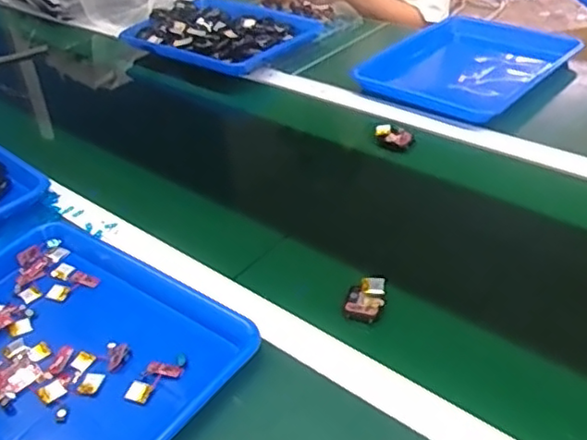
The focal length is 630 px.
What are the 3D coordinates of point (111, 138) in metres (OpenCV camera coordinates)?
(-0.459, -0.206, 1.549)

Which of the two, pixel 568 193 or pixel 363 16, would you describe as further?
pixel 363 16

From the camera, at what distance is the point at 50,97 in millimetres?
1504

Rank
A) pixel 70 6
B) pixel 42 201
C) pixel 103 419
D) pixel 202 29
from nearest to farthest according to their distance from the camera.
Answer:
1. pixel 103 419
2. pixel 42 201
3. pixel 202 29
4. pixel 70 6

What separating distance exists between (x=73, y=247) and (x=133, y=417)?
0.251 metres

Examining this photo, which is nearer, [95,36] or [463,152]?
[463,152]

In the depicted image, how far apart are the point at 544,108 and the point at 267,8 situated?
554 mm

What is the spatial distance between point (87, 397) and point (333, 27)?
85.0cm

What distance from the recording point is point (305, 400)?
1.803 ft

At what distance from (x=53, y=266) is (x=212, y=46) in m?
0.542

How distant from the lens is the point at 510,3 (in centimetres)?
236.0

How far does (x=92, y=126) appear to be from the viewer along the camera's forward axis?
152.6 centimetres

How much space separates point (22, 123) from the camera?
1182mm

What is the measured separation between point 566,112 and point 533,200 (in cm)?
20.4

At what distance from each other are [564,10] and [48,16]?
5.703 ft

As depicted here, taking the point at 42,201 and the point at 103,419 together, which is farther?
the point at 42,201

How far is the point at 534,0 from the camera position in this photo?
7.681 ft

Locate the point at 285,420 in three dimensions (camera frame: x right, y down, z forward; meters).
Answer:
(-0.008, 0.173, 0.538)

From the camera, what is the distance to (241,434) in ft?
1.723

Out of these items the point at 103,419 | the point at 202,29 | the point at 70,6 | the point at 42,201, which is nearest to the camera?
the point at 103,419

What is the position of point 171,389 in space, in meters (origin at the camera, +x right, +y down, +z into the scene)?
(-0.110, 0.153, 0.555)

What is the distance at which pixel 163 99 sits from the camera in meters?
1.471

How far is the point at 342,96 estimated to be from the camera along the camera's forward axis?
1.002 m
